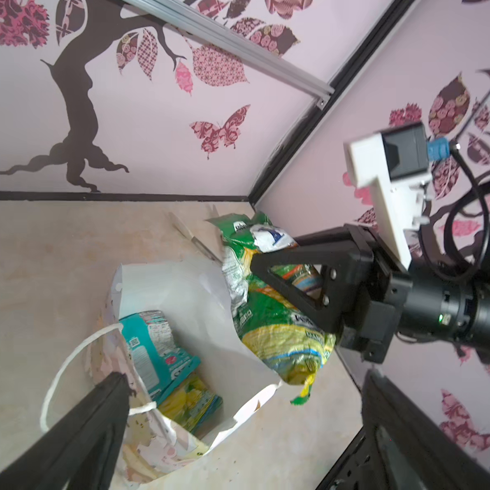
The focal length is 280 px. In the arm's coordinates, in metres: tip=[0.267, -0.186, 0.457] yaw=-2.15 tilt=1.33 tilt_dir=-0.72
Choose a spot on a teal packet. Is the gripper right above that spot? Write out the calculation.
Teal packet: at (165, 363)
Spot straight below the gripper: below the image
Error right in the image: about 0.059 m
Error up in the image: about 0.149 m
Image right, in the arm's axes = (cos(yaw), sin(yaw)) = (cos(-2.15), sin(-2.15)) = (-0.547, -0.837)
Image up, in the arm's axes = (-sin(yaw), cos(yaw)) = (0.837, -0.547)
Move = error right * image right + error up * image up = 0.059 * (-0.547, -0.837) + 0.149 * (0.837, -0.547) = (0.092, -0.131) m
Target = tip + move = (0.267, -0.186) + (0.092, -0.131) = (0.359, -0.317) m
Distance to move = sqrt(0.092^2 + (-0.131)^2) = 0.160 m
Lined up (within 0.02 m)? 0.160 >= 0.02, so no
